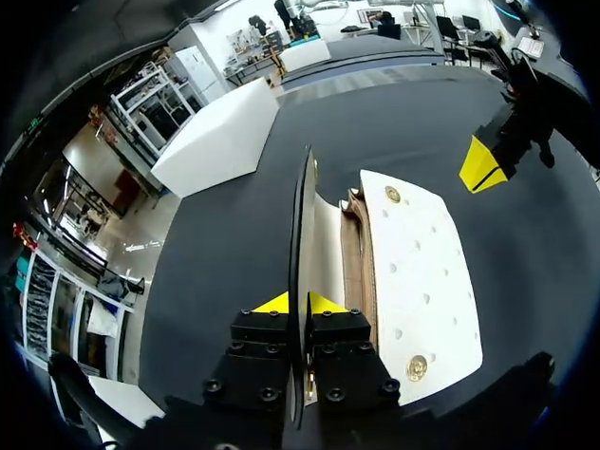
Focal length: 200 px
Query: What's the range from the camera to the point at [219, 202]?
Result: 46.0 centimetres
Query: What's the distance to the point at [432, 139] from the camera position?
Result: 32.0 centimetres
Query: How far does the point at [139, 163] sit from the point at [256, 119]?
Result: 306.2 centimetres
